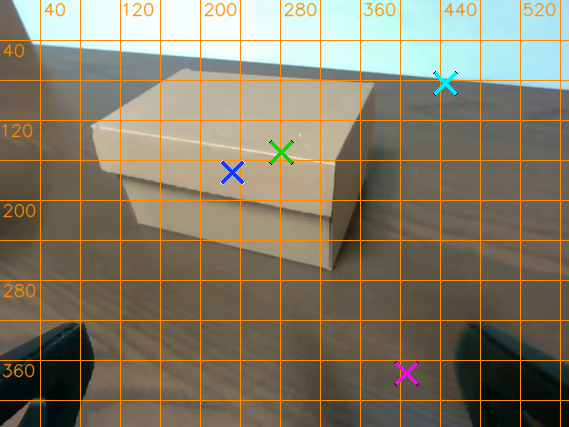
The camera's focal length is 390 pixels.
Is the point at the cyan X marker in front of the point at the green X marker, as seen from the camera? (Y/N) N
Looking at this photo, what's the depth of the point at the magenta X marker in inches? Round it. ~10 inches
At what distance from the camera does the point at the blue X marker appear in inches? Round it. ~10 inches
